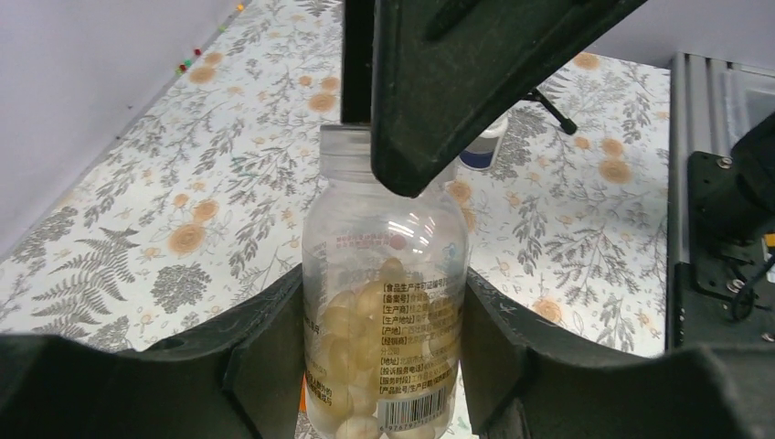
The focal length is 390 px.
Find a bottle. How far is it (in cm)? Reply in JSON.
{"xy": [386, 240], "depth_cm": 10.2}
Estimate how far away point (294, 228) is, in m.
0.461
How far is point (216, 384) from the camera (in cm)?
6.2
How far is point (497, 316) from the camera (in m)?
0.093
